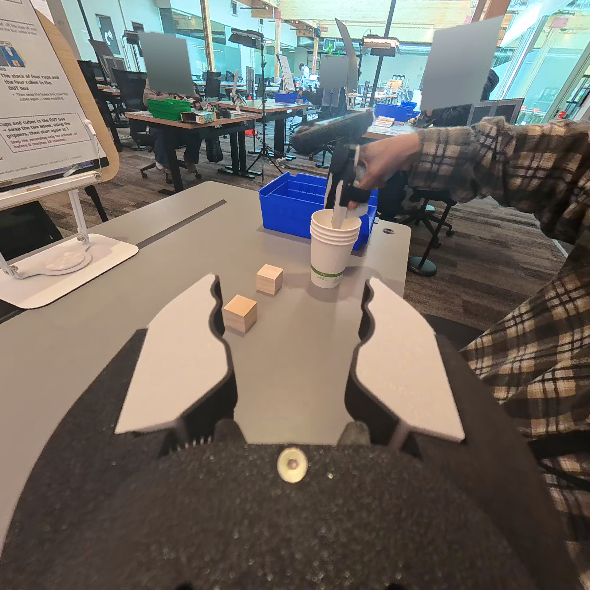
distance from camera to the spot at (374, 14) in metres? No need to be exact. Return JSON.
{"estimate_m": 4.7}

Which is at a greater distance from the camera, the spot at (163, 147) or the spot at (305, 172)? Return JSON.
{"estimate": "spot at (305, 172)"}

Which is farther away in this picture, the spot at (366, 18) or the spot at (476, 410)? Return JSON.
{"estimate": "spot at (366, 18)"}

